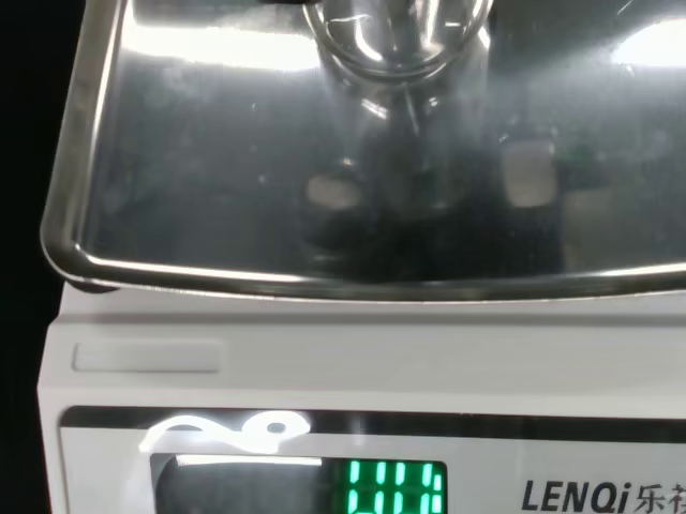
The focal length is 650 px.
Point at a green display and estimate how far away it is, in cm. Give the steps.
Position in the image: (382, 486)
Edge pixels: (346, 486), (444, 486)
Size in the image = 444 - 346 = 98 px
True size ≈ 2.5 cm
Distance = focal length · true size / size in the image = 650 · 2.5 / 98 = 16.6 cm
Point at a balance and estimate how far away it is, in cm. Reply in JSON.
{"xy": [391, 166], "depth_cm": 16.4}
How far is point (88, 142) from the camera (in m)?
0.169
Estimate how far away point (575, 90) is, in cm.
16.7
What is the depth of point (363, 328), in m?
0.170
